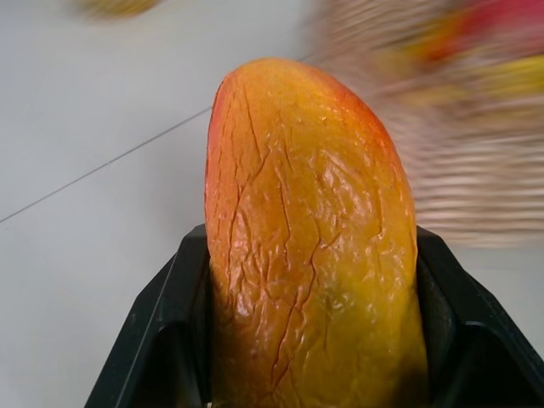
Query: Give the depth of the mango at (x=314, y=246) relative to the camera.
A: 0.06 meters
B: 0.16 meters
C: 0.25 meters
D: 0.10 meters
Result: A
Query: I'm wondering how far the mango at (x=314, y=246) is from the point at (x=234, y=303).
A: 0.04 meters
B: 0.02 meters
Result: B
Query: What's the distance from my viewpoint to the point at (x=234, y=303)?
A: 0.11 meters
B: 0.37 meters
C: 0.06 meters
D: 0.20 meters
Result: C
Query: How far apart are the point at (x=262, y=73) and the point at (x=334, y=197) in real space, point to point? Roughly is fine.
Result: 0.03 meters
